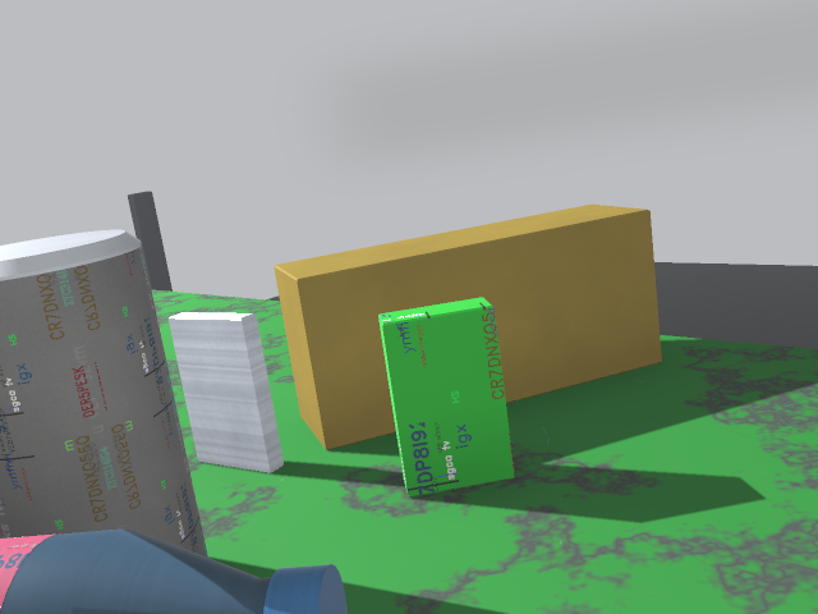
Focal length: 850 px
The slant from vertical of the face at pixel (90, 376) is 0 deg.
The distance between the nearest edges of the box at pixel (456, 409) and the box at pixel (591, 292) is 2 inches.
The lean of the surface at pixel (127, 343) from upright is 0 deg.
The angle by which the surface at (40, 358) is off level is 90 deg.
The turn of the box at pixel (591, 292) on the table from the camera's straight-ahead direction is 72 deg.
